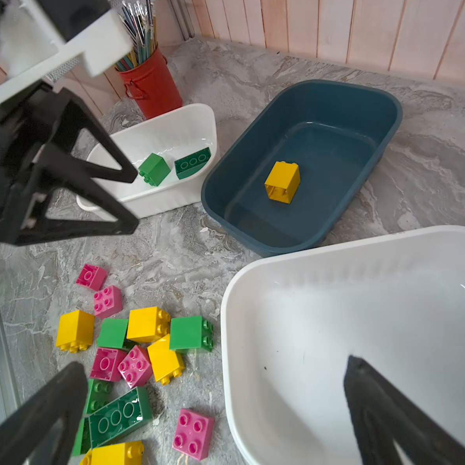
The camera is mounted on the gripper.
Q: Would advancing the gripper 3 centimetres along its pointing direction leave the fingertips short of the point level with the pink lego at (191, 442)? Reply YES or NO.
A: YES
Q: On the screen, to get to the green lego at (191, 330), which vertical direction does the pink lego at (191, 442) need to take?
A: up
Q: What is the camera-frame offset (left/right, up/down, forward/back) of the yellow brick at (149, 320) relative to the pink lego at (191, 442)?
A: left: 5.6 centimetres, up: 8.5 centimetres and forward: 6.8 centimetres
